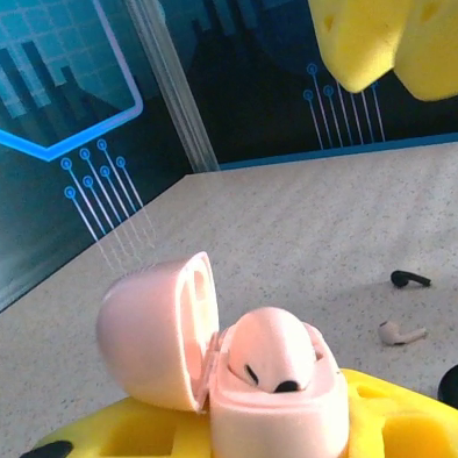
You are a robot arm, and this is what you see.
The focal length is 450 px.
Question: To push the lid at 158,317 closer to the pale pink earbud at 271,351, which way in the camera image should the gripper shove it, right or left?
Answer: Right.

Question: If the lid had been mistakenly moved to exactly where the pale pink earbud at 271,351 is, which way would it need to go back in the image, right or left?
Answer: Left.

